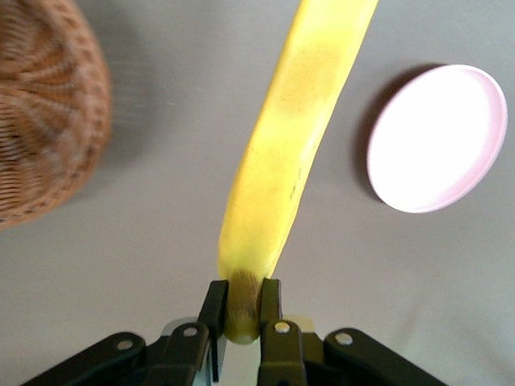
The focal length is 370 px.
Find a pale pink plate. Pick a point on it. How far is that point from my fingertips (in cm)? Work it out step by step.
Where the fingertips would meet: at (244, 299), depth ~ 16.4 cm
Pale pink plate: at (437, 137), depth ~ 47.1 cm
Ahead = object depth - fingertip depth = 47.1 - 16.4 = 30.7 cm
Right of the fingertips ~ 22.8 cm
Down from the fingertips ~ -9.5 cm
Total distance = sqrt(ahead**2 + right**2 + down**2) = sqrt(30.7**2 + 22.8**2 + (-9.5)**2) = 39.4 cm
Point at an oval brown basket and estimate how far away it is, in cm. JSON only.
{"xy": [87, 98], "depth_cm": 28.5}
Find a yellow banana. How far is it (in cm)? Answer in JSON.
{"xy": [309, 107], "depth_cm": 13.7}
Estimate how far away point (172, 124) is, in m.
0.39
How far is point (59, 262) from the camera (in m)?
0.42
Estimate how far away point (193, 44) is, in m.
0.36
